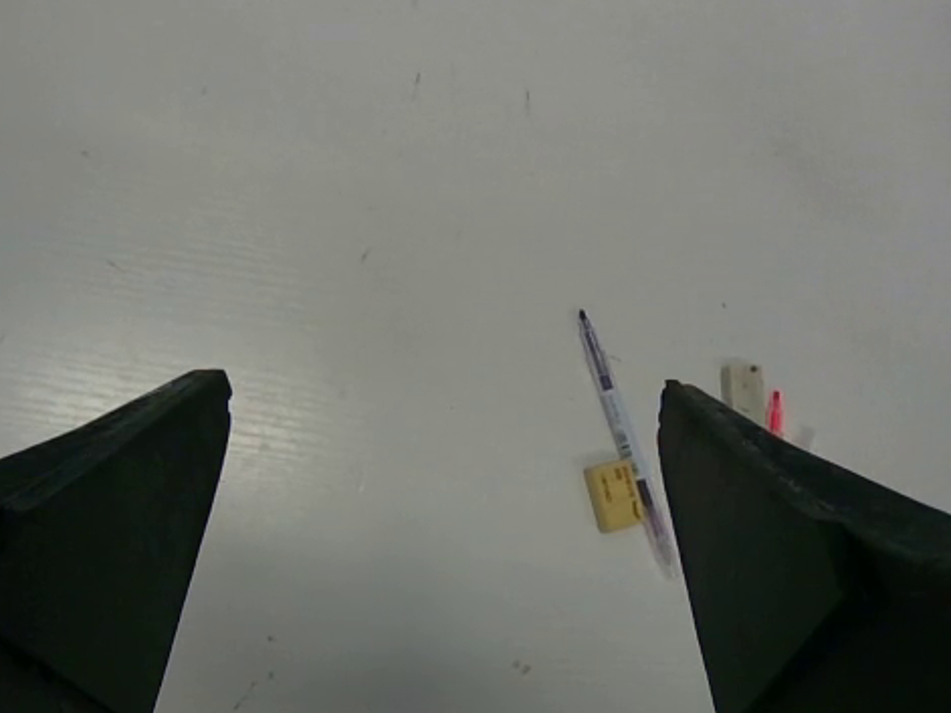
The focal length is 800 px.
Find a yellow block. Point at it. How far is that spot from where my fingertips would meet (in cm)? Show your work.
Where the fingertips would meet: pixel (438, 395), depth: about 14.9 cm
Yellow block: pixel (612, 485), depth: about 39.5 cm
Forward = object depth - fingertip depth = 39.5 - 14.9 = 24.6 cm
Right of the fingertips: about 7.7 cm
Down from the fingertips: about 7.3 cm
Total distance = sqrt(forward^2 + right^2 + down^2) = sqrt(24.6^2 + 7.7^2 + 7.3^2) = 26.8 cm
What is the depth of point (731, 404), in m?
0.432
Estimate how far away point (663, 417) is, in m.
0.147
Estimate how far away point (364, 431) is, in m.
0.378
